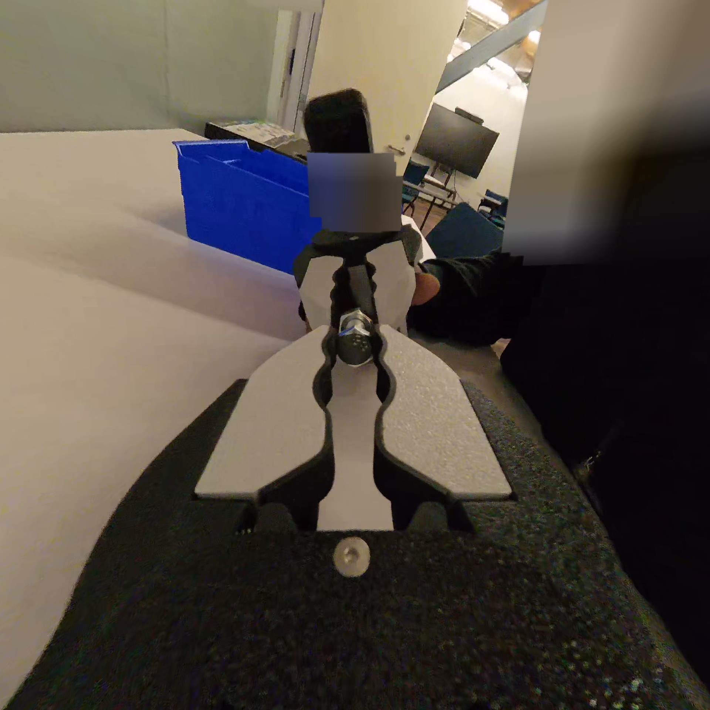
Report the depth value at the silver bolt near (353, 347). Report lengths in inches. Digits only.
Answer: 5
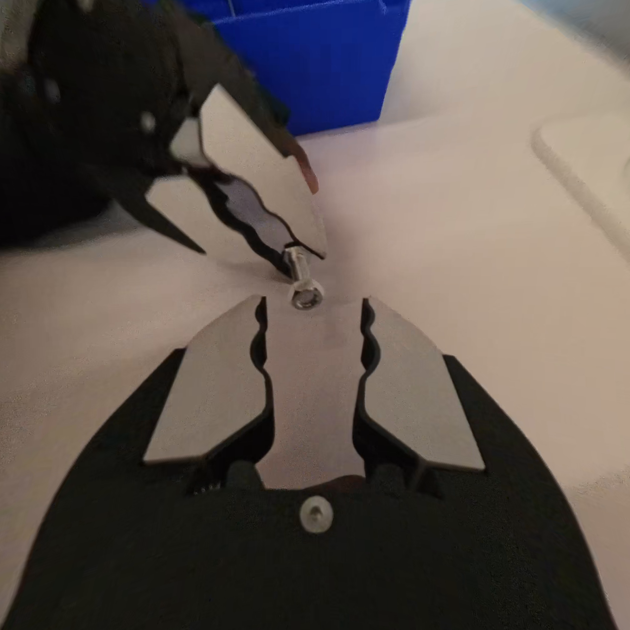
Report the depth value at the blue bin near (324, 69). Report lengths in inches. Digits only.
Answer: 10
